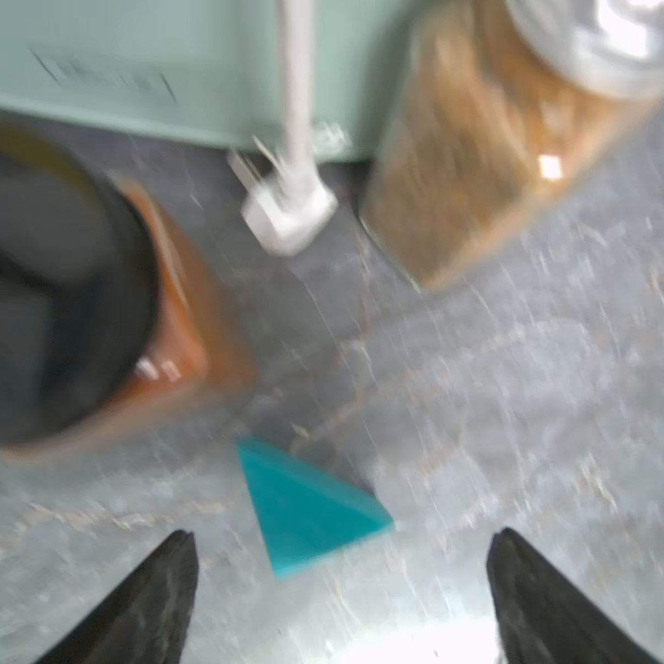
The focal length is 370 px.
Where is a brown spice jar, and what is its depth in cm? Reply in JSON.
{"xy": [497, 134], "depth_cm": 7.8}
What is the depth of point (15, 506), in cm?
13.9
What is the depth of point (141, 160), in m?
0.156
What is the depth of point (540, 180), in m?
0.080
